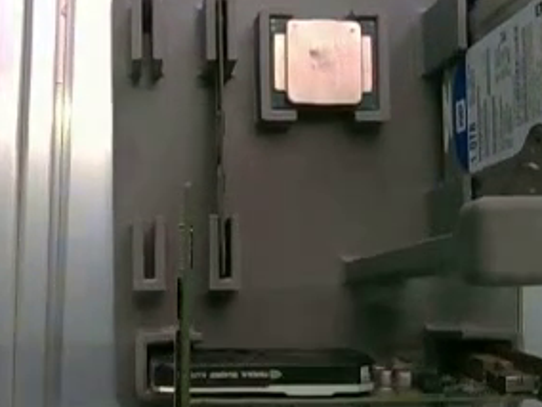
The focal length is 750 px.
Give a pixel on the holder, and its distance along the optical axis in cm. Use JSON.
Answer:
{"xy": [300, 228], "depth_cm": 39.0}

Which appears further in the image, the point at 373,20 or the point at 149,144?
the point at 373,20

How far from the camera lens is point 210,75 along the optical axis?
0.393m

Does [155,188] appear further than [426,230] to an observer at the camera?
No

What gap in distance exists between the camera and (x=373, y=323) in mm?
390

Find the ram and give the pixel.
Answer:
(187, 396)

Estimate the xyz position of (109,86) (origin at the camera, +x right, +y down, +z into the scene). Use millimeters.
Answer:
(-83, -60, 389)

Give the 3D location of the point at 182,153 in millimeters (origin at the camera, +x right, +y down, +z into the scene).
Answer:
(-45, -25, 384)

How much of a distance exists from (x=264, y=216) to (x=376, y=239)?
0.194 feet

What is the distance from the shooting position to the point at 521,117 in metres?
0.339

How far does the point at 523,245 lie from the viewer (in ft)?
0.863

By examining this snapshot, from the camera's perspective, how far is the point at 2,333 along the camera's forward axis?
14.01 inches

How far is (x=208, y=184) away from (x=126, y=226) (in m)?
0.046

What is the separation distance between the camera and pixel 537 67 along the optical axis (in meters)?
0.331

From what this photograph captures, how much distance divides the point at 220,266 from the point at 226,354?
0.048 metres

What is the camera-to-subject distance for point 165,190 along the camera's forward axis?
1.243 feet

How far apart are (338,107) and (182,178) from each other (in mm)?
85

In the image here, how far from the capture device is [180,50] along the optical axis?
0.393 meters

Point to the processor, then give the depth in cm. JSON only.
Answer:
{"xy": [319, 58], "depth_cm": 39.4}
